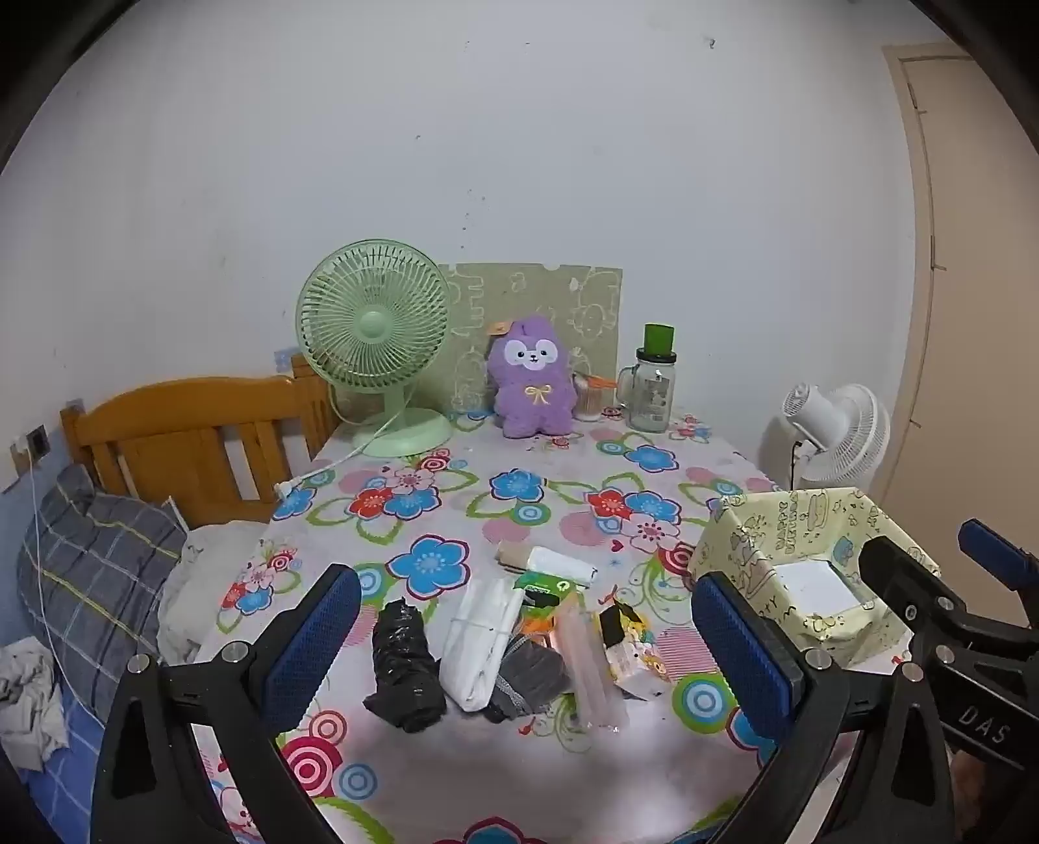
Input: Depth estimate for the white floor fan, please. Roughly is fine.
Output: 69 cm
Input: Which is closer: the purple plush toy, the box located at (773,532)?
Output: the box
Input: Do you know how wide the purple plush toy is? Roughly is fine.
Output: 13 cm
